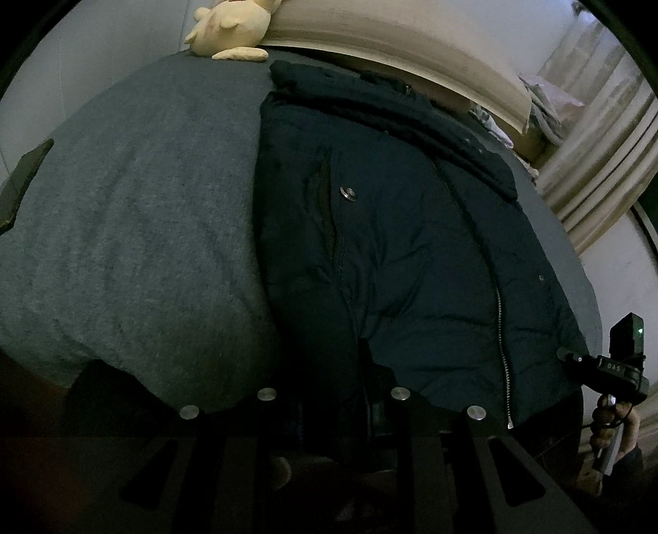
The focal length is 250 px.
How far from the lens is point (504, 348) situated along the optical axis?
0.186 metres

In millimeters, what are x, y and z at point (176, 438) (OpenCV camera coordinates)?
(-42, 43, 51)

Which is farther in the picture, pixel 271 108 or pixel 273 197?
pixel 271 108

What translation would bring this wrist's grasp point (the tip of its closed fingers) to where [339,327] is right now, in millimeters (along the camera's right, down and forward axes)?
(5, -13, -10)

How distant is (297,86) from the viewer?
255 millimetres

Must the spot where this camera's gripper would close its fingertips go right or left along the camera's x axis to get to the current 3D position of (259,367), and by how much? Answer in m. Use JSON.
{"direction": "left", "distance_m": 0.036}

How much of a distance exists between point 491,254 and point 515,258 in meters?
0.058

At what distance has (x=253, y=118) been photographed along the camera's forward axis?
0.770 ft

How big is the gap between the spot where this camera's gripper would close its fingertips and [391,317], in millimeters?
55

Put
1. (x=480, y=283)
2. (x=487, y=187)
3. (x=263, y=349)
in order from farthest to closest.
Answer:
(x=487, y=187) → (x=480, y=283) → (x=263, y=349)

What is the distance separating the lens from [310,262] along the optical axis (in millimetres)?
138

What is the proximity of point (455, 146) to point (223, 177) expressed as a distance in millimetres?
321

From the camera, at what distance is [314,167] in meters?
0.201

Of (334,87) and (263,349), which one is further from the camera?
(334,87)

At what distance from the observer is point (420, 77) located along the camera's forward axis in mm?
548

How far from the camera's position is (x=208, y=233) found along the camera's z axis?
0.489 feet

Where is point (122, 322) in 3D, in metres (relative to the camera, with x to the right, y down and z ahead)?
(-0.115, 0.022, 0.104)

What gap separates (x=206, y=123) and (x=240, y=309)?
0.215 m

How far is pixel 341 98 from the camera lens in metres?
0.264

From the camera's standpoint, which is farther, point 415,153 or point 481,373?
point 415,153

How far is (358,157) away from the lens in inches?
9.22

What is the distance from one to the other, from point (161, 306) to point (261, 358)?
0.212ft

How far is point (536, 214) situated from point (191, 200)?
72.2 cm

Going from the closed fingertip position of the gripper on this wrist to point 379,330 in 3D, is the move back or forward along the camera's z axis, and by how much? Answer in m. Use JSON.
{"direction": "forward", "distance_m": 0.026}

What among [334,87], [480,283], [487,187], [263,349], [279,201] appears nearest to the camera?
[263,349]

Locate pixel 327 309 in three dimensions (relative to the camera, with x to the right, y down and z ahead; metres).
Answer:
(0.000, 0.014, 0.125)

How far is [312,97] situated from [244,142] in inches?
4.85
